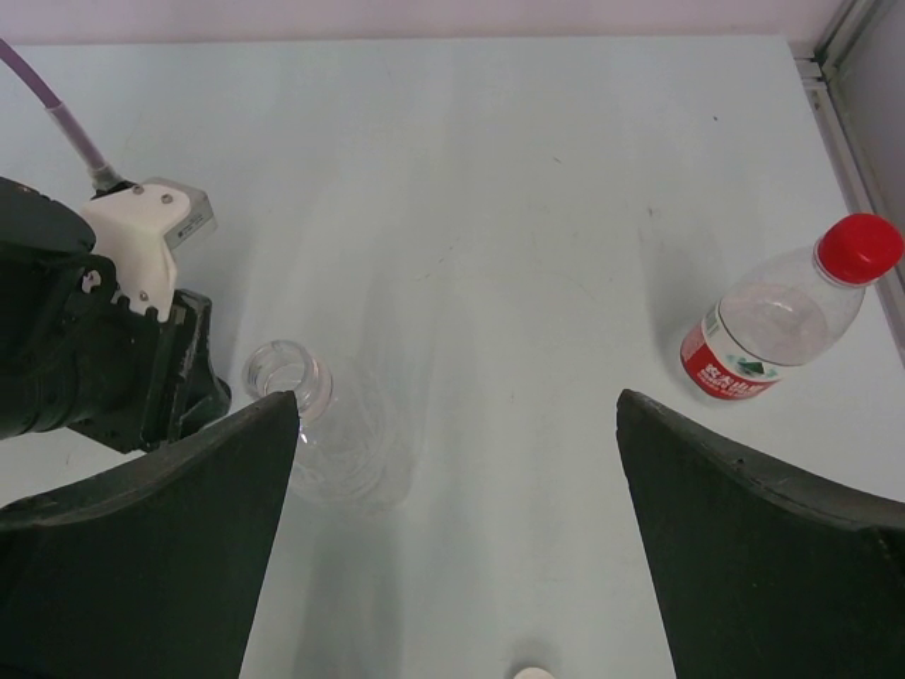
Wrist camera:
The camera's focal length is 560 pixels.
**Say right or left: which way should the red cap at (863, 246) move to be centred horizontally in this photo?**
left

**Does a 30 centimetres forward stroke of the gripper leave the fingertips short of the bottle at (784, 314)?**
no

**Is the bottle currently left of the gripper?**
no

**In the direction the gripper is pointing, would moving 4.8 centimetres leave the fingertips short of the red cap at (863, 246)?**
yes

